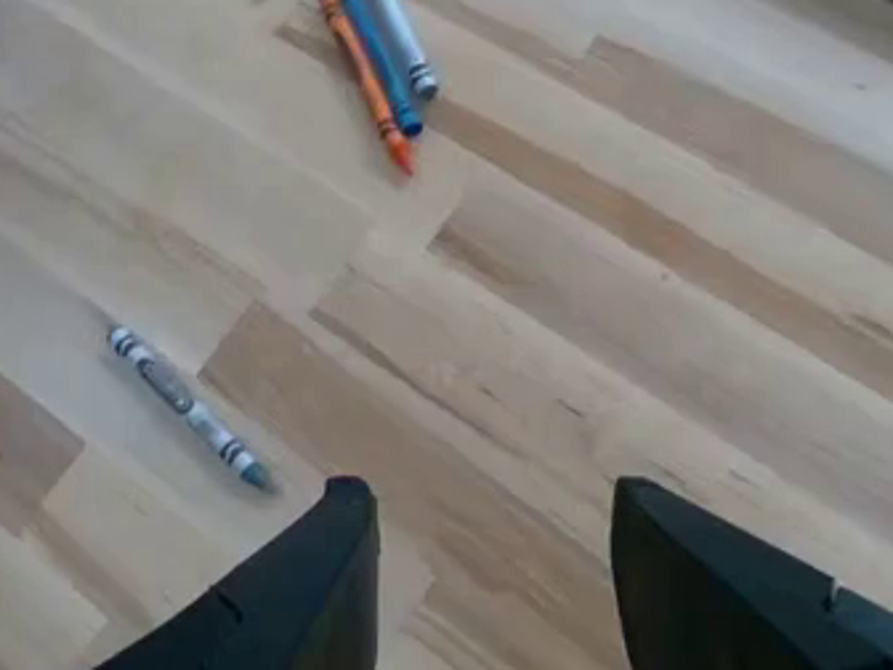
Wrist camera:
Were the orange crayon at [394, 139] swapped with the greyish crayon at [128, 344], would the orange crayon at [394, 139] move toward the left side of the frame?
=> Yes.
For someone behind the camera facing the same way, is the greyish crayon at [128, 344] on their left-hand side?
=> Yes.
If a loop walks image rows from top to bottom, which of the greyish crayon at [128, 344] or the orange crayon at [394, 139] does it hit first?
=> The orange crayon.
